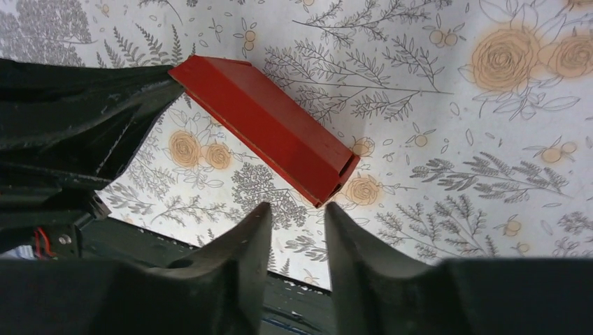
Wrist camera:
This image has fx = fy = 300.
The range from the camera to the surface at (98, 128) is 16.3 cm.
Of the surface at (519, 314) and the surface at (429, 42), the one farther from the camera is the surface at (429, 42).
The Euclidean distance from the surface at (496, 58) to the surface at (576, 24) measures 4.6 cm.
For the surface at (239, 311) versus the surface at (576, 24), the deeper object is the surface at (576, 24).
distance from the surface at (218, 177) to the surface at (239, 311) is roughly 24.6 cm
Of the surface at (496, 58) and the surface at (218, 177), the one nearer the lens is the surface at (496, 58).
